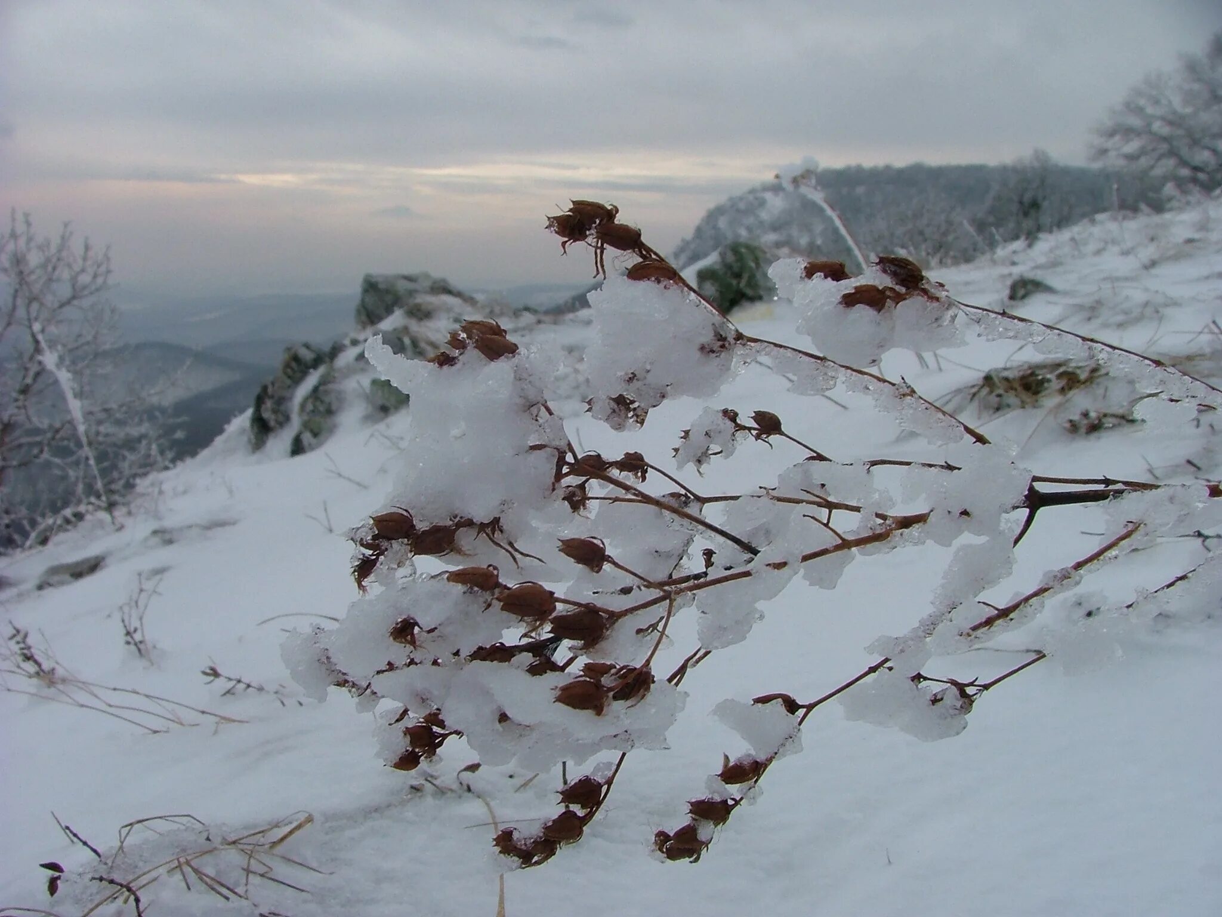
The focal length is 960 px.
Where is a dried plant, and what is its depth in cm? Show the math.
Location: (244, 686)
Edges: (199, 671), (301, 702)
Apparent size = sqrt((301 - 199)^2 + (702 - 671)^2) = 107 px
Real size ≈ 10.0 cm
Distance from the camera = focal length * real size / apparent size = 960 * 10.0 / 107 = 89.7 cm
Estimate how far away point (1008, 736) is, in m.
0.633
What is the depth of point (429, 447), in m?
0.415
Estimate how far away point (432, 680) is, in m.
0.415
